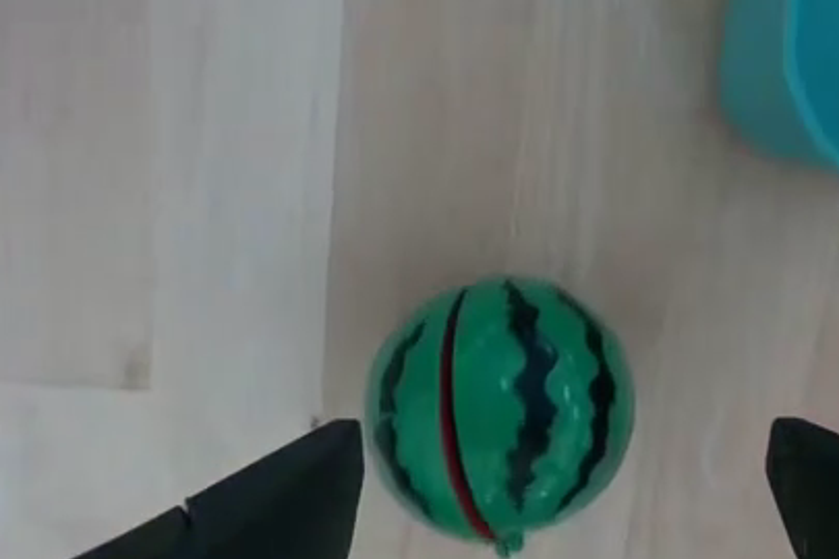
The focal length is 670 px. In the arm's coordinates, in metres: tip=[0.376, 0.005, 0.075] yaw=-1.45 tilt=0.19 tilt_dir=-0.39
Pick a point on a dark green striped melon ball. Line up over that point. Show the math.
Dark green striped melon ball: pixel (498, 381)
Going straight down, the gripper lands at: (551, 412)
Gap right in the picture ~ -0.010 m
Gap up in the picture ~ 0.005 m
Picture right, in the arm's axes = (cos(yaw), sin(yaw)) = (cos(-1.45), sin(-1.45)) = (0.121, -0.993)
Picture up, in the arm's axes = (-sin(yaw), cos(yaw)) = (0.993, 0.121)
Move = gap right * picture right + gap up * picture up = -0.010 * (0.121, -0.993) + 0.005 * (0.993, 0.121) = (0.004, 0.011) m
Target = tip + move = (0.376, 0.005) + (0.004, 0.011) = (0.380, 0.016) m
Distance to move = sqrt(0.004**2 + 0.011**2) = 0.012 m
Already lined up (within 0.02 m)? 0.012 < 0.02, so yes
